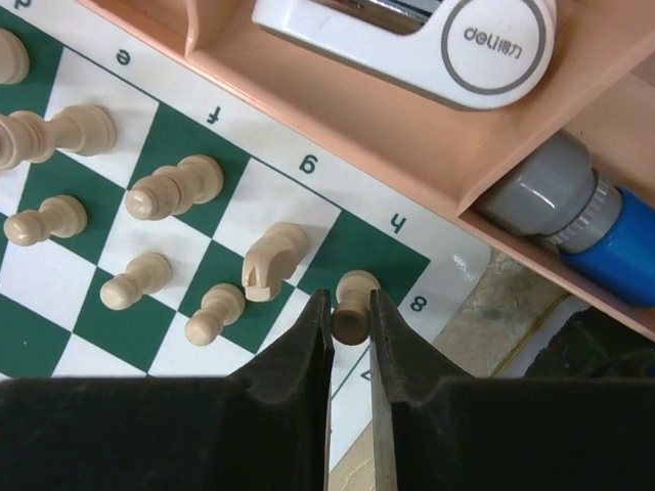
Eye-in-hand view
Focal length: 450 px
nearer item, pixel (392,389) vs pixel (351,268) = pixel (392,389)
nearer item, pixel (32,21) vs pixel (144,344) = pixel (32,21)
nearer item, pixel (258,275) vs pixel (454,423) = pixel (454,423)
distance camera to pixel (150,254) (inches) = 7
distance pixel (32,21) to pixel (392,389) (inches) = 7
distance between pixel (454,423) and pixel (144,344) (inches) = 7
